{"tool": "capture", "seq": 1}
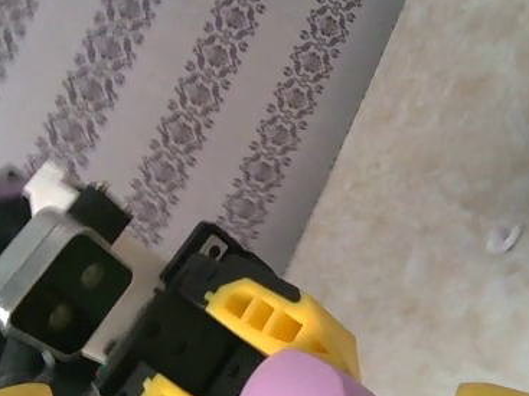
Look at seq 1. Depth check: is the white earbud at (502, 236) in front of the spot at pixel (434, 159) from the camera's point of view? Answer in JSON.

{"value": true}

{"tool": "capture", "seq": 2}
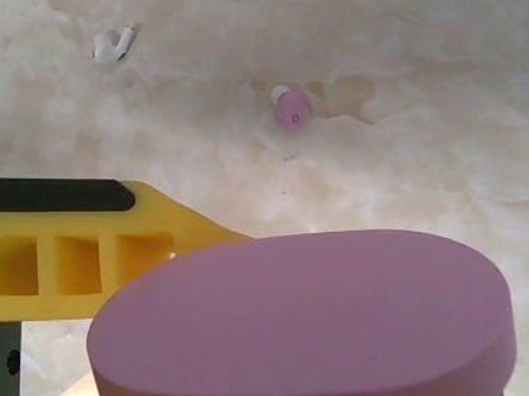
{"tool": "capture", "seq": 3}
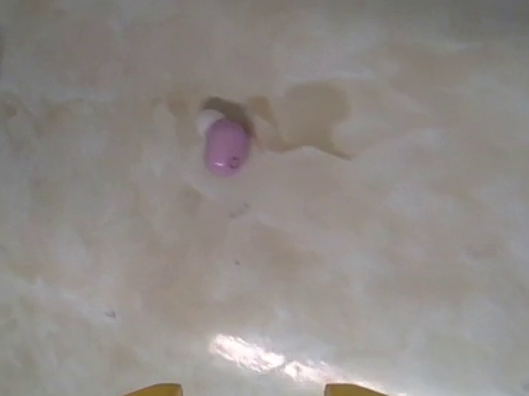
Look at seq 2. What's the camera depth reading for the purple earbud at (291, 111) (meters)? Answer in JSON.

{"value_m": 0.325}

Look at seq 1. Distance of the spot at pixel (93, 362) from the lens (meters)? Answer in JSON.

{"value_m": 0.273}

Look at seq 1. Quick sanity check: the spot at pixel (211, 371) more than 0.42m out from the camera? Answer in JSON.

{"value": false}

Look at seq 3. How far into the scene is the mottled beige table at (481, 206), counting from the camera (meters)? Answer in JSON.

{"value_m": 0.192}

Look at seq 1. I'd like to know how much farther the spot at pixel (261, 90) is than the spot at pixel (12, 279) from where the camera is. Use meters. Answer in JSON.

{"value_m": 0.635}

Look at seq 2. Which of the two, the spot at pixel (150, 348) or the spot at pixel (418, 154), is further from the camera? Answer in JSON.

{"value": "spot at pixel (418, 154)"}

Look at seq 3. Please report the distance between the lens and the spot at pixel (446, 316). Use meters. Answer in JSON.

{"value_m": 0.202}

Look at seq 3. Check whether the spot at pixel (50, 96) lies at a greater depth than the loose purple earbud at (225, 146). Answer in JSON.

{"value": true}

